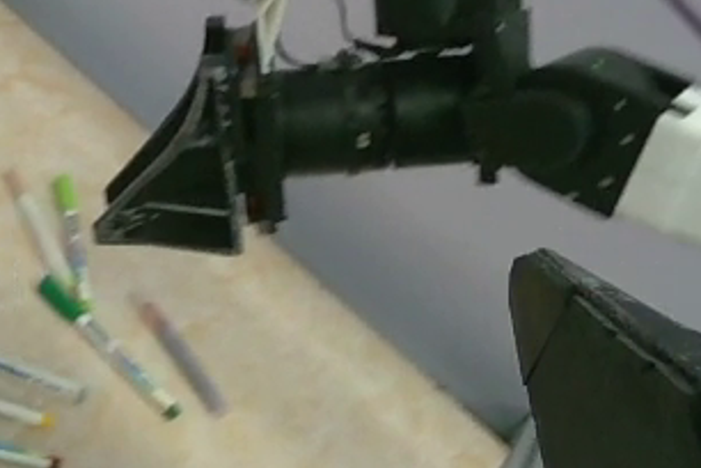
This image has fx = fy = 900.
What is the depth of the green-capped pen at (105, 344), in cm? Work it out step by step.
True size ≈ 14.0 cm
Edge pixels: (41, 279), (175, 414)
Size in pixels = √((175 − 41)² + (414 − 279)²) = 190 px
Distance from the camera = focal length × true size ÷ size in pixels = 900 × 14.0 ÷ 190 = 66.3 cm
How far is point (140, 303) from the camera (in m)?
0.70
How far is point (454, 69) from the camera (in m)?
0.43
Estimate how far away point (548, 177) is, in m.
0.41
